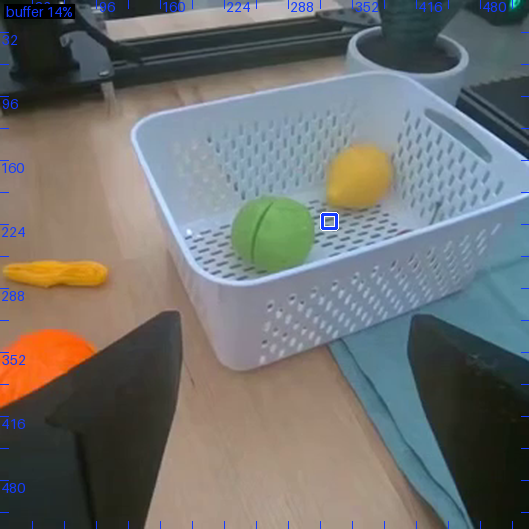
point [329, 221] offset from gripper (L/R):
Right 0.04 m.
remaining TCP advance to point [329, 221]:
0.24 m.
